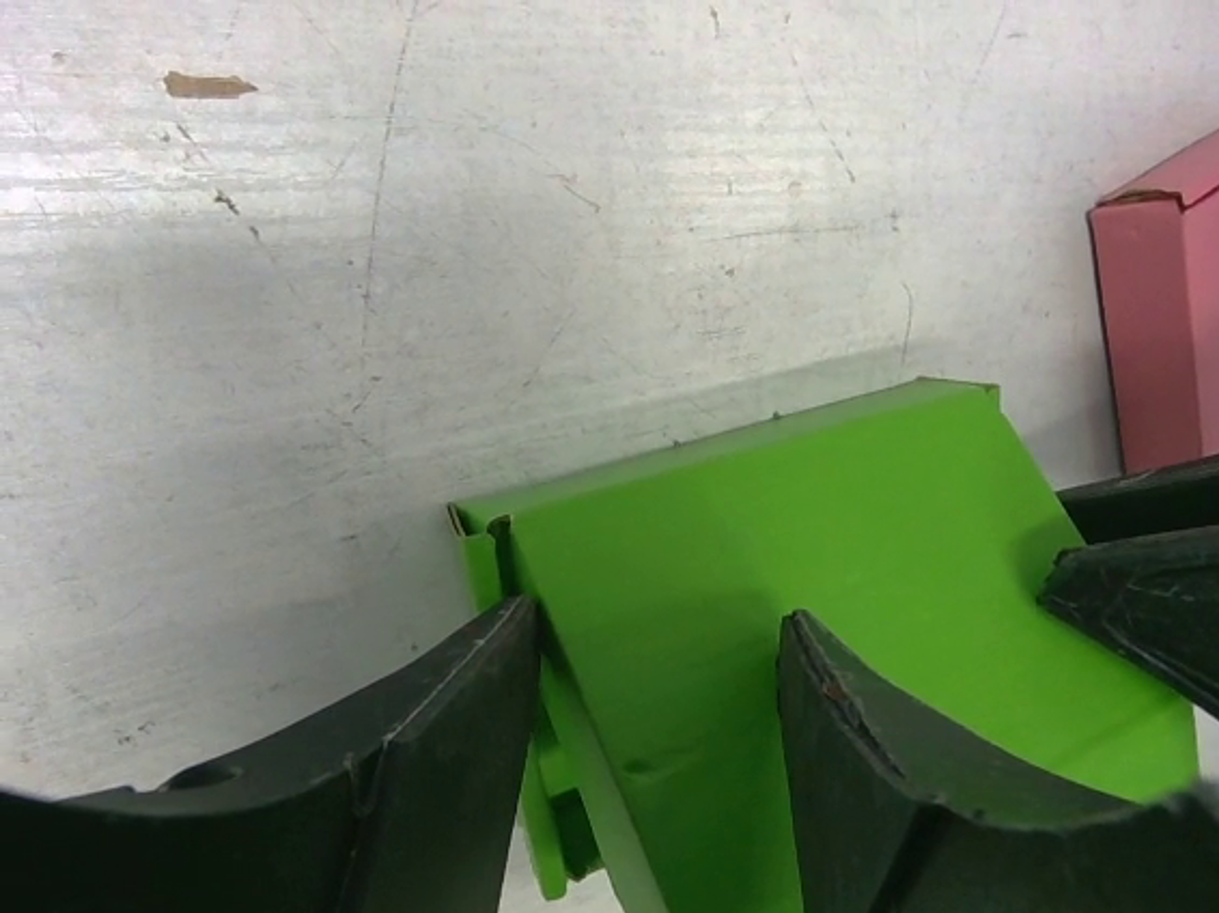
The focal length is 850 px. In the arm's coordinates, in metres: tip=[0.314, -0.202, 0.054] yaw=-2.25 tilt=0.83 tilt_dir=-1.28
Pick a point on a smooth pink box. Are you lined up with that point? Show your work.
Smooth pink box: pixel (1217, 248)
Where the gripper would land if it went straight down: (656, 623)
Gap right in the image: about 0.183 m
Gap up in the image: about 0.073 m
Image right, in the arm's axes = (cos(yaw), sin(yaw)) = (cos(-2.25), sin(-2.25)) = (-0.628, -0.778)
Image up, in the arm's axes = (-sin(yaw), cos(yaw)) = (0.778, -0.628)
Move = gap right * image right + gap up * image up = 0.183 * (-0.628, -0.778) + 0.073 * (0.778, -0.628) = (-0.058, -0.188) m
Target = tip + move = (0.314, -0.202) + (-0.058, -0.188) = (0.256, -0.390) m
Length of the move = sqrt((-0.058)^2 + (-0.188)^2) = 0.197 m
Lined up (within 0.02 m)? 0.197 >= 0.02, so no
